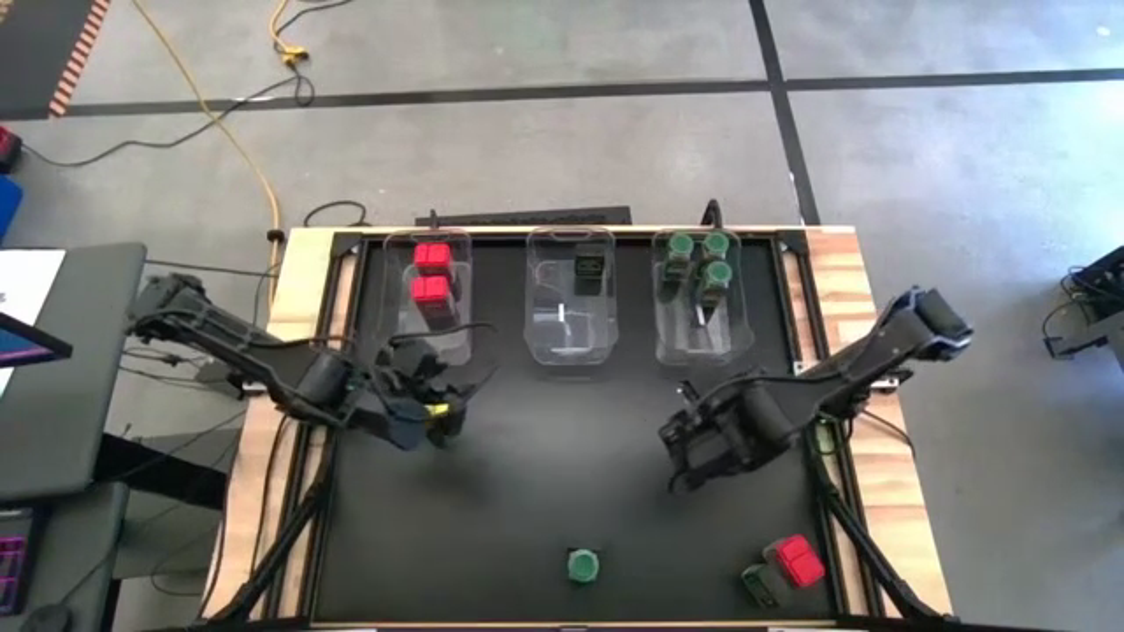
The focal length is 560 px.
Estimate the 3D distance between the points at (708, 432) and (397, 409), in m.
0.383
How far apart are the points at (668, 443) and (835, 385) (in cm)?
24.6
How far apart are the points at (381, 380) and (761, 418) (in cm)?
48.7
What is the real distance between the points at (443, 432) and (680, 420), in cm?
33.2
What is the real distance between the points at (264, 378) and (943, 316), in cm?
93.4
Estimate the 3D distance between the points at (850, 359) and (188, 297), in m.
0.780
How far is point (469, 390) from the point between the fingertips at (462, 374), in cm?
4.2
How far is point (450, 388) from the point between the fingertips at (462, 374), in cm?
8.6
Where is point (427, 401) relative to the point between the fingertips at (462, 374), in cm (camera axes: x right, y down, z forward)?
-3.4, 2.8, -9.0
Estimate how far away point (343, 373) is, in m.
0.683
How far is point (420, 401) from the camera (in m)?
0.789
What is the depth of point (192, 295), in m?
0.674
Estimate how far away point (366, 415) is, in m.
0.678
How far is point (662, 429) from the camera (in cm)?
79.1
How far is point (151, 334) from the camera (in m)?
0.696
